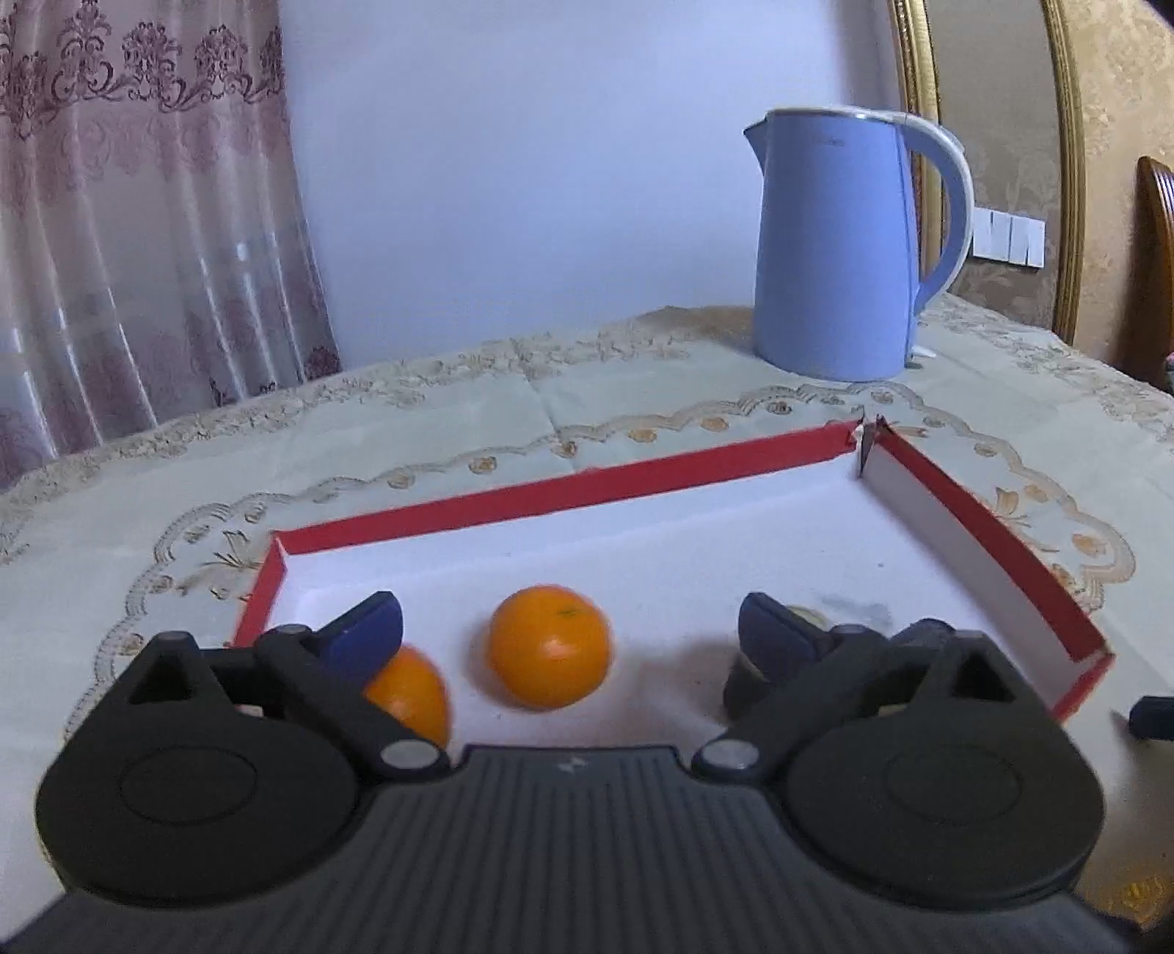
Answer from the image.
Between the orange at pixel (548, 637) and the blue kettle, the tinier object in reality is the orange.
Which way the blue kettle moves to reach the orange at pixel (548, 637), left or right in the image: left.
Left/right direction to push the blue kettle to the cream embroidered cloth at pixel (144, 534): left.
